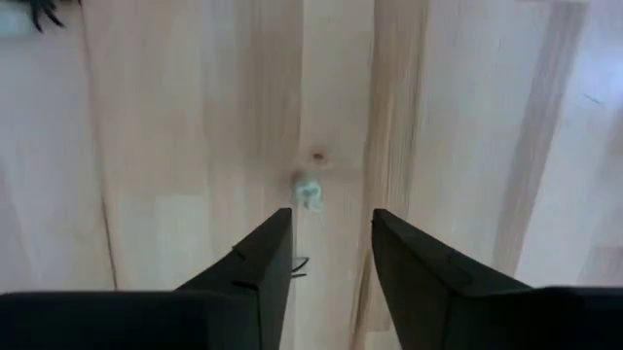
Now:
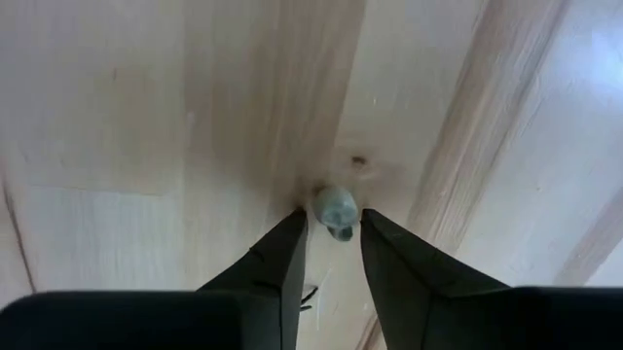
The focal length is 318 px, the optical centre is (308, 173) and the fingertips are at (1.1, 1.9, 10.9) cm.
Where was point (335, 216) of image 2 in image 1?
[305, 192]
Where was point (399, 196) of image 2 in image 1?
[351, 179]
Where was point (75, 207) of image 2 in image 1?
[143, 209]
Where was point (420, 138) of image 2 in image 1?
[355, 138]
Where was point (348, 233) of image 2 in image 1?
[321, 208]
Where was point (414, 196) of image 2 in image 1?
[362, 179]
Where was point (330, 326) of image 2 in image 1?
[324, 291]
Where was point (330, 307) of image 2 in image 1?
[322, 274]
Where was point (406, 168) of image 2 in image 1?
[352, 160]
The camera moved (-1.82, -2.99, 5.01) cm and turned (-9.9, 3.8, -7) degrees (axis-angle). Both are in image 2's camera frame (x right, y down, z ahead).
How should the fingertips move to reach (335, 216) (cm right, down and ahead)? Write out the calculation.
Same point in image 1: (305, 192)
Lens distortion: small
Without the rotation = (305, 192) rotated by (9.9, -3.8, 7) degrees = (285, 135)
Shift in y = 135 - 216 = -81 px
Pixels from centre = 135 - 173 = -38 px
Depth = (focal length * move down - pixels from centre * move ahead) / shift = (318 * (-2.99) - (-38) * 5.01) / (-81) = (-950.82 - (-190.38)) / (-81) = -760.44 / (-81) = 9.4 cm
Right of the camera = (x - centre x) * depth / focal length = (335 - 308) * 9.4 / 318 = 0.8 cm
Down from the camera = (y - centre y) * depth / focal length = (216 - 173) * 9.4 / 318 = 1.3 cm
From the fingertips = (right, down, depth) - fingertips = (0.8, 1.3, 9.4) - (1.1, 1.9, 10.9) = (-0.3, -0.6, -1.5) cm
Is that point where the fingertips would close? maybe
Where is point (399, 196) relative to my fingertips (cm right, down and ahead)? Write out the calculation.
Same point in image 1: (351, 179)
Lens distortion: small
Without the rotation = (351, 179) rotated by (9.9, -3.8, 7) degrees = (332, 128)
Shift in y = 128 - 196 = -68 px
Pixels from centre = 128 - 173 = -45 px
Depth = (focal length * move down - pixels from centre * move ahead) / shift = (318 * (-2.99) - (-45) * 5.01) / (-68) = (-950.82 - (-225.45)) / (-68) = -725.37 / (-68) = 10.7 cm
Right of the camera = (x - centre x) * depth / focal length = (399 - 308) * 10.7 / 318 = 3.1 cm
Down from the camera = (y - centre y) * depth / focal length = (196 - 173) * 10.7 / 318 = 0.8 cm
From the fingertips = (right, down, depth) - fingertips = (3.1, 0.8, 10.7) - (1.1, 1.9, 10.9) = (2.0, -1.1, -0.2) cm
Is that point where the fingertips would close? maybe
